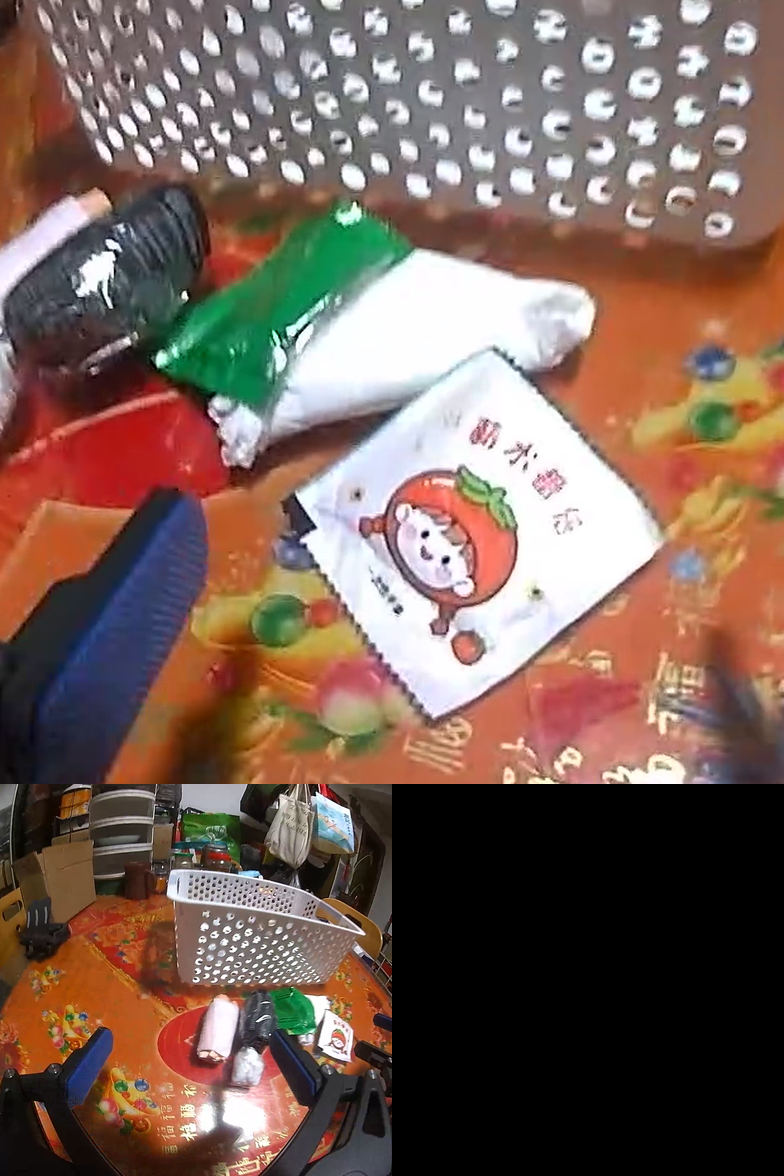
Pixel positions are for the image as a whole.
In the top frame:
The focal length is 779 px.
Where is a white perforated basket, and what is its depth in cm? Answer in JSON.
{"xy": [436, 17], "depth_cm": 19.1}
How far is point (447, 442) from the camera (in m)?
0.175
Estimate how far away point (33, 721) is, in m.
0.060
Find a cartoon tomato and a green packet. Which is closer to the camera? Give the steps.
Cartoon tomato: pixel (481, 548), depth ≈ 16.0 cm
Green packet: pixel (284, 320), depth ≈ 19.3 cm
Depths: 16.0 < 19.3
Closer: cartoon tomato
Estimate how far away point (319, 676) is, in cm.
15.2
